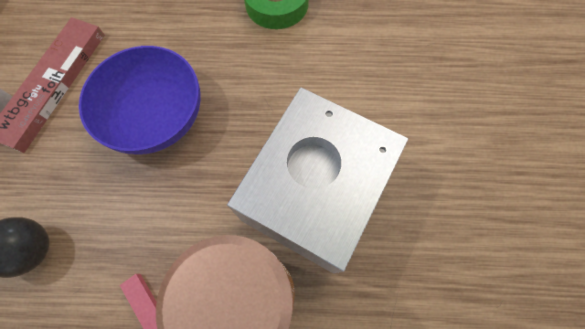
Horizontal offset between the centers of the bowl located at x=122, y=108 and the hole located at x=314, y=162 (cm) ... 15.3
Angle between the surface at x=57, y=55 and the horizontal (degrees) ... 0
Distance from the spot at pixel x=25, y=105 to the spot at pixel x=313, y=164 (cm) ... 25.7
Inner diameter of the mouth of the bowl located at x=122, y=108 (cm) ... 9.2
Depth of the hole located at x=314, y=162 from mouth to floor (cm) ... 1.4
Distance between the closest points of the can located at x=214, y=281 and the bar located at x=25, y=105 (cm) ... 20.8
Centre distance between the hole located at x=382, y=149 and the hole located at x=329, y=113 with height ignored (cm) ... 4.3
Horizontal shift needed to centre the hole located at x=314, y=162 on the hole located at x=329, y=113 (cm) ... 3.6
